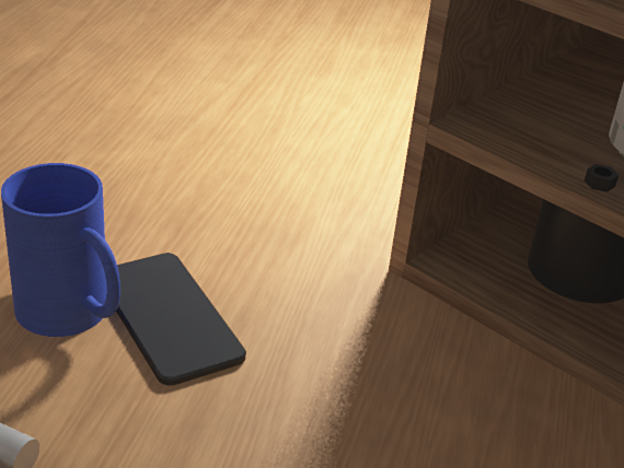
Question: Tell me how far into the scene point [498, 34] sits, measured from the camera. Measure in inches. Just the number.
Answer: 31.3

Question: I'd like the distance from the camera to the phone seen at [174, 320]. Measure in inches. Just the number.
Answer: 30.6

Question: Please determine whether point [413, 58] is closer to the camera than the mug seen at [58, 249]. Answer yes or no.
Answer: No.

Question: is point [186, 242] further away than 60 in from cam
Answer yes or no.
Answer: No.

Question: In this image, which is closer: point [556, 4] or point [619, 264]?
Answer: point [556, 4]

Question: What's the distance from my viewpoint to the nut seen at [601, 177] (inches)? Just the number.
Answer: 27.9

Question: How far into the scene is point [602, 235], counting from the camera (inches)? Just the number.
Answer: 31.1

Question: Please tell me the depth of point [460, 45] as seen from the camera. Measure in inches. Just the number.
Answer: 29.8

